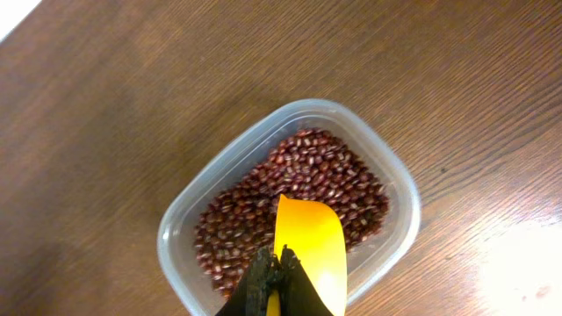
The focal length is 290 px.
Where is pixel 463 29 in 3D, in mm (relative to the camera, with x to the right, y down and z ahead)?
(153, -106, 233)

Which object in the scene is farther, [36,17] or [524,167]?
[36,17]

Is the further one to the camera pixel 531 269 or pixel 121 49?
pixel 121 49

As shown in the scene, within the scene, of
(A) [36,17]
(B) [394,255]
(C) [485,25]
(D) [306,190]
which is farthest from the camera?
(A) [36,17]

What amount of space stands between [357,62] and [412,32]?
0.052 metres

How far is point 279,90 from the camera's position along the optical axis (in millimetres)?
256

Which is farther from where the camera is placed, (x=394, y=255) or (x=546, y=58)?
(x=546, y=58)

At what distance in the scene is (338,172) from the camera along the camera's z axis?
204 mm

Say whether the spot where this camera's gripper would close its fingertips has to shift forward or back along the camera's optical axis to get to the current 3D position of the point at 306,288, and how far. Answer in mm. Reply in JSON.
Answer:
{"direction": "back", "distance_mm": 29}

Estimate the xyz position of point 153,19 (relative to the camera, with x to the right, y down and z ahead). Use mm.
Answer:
(-126, -139, 285)

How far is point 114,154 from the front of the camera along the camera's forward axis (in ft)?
0.922

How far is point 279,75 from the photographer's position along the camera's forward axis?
25.7 centimetres

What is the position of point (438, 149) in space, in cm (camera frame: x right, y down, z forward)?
(13.0, -0.6, 23.0)

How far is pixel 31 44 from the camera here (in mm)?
309

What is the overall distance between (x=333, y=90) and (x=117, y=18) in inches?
9.25

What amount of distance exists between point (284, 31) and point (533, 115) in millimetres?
213

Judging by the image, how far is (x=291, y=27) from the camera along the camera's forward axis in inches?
10.20

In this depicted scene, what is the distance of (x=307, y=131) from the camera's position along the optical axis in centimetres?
20.7

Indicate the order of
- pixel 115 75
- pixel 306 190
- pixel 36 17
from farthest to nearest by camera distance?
pixel 36 17 → pixel 115 75 → pixel 306 190

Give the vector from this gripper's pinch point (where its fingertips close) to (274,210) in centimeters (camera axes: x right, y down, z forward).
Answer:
(-0.3, 0.4, 11.5)

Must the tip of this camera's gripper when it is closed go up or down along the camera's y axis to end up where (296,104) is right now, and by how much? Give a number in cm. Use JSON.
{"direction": "up", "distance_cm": 6.8}

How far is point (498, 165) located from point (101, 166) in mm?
355

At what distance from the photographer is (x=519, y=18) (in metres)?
0.227

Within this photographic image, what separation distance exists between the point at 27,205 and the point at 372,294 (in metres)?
0.350

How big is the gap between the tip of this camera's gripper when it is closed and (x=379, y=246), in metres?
0.108

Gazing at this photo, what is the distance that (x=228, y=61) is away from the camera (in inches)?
10.51

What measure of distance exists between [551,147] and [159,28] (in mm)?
356
